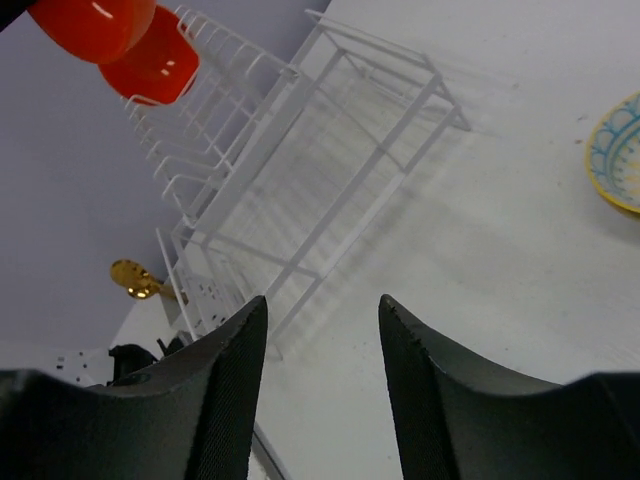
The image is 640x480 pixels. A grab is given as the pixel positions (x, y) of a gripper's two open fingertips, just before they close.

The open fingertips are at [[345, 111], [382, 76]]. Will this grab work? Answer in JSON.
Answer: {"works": false, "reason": "misses"}

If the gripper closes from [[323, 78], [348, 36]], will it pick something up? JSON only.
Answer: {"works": true}

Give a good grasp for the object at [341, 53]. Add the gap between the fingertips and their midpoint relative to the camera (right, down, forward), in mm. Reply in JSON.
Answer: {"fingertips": [[325, 76], [348, 39]], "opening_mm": 67, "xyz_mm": [14, -297, 618]}

